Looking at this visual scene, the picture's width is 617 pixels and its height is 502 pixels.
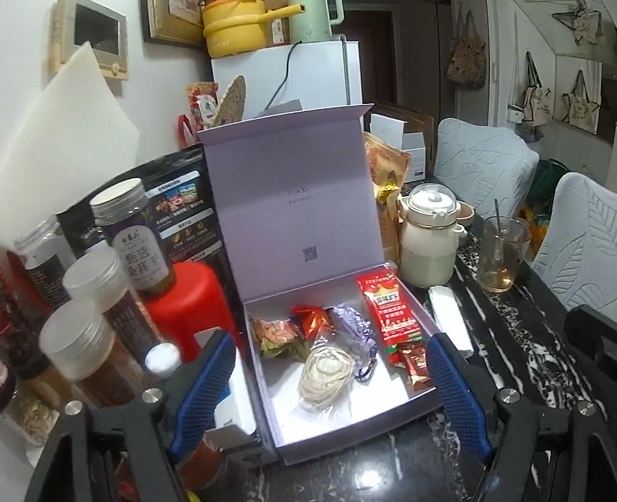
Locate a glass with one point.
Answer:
(499, 256)

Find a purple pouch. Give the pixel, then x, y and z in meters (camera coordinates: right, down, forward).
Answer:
[354,327], at (0.057, 0.097, 0.367)

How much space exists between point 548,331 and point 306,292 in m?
0.392

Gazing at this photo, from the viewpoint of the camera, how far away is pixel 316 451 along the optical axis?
0.855ft

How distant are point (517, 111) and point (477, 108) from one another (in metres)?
0.375

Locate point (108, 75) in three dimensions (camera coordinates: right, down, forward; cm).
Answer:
(-37.4, -32.0, 38.4)

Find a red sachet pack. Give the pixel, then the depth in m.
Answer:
[390,312], 0.373 m

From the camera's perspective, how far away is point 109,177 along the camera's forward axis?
401mm

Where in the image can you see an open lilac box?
[281, 431]

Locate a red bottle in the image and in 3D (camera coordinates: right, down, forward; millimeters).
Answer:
(184, 310), at (-127, 59, 280)

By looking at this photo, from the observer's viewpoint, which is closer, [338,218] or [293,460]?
[293,460]

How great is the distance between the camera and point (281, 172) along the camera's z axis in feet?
1.283

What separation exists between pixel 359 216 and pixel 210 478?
1.287 feet

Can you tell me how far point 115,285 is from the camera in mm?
203

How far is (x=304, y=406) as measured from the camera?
32.2 cm

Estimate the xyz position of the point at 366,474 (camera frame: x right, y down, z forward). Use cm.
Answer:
(5.7, 23.4, 24.4)

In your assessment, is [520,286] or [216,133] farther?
[520,286]

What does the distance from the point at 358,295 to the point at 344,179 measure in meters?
0.179

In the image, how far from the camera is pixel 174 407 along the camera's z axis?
0.071m

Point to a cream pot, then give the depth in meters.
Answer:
(429, 237), 0.409 meters

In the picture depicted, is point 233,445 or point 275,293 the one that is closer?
point 233,445

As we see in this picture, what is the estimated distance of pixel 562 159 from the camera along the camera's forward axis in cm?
159.4

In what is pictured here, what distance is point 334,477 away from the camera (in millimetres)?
246
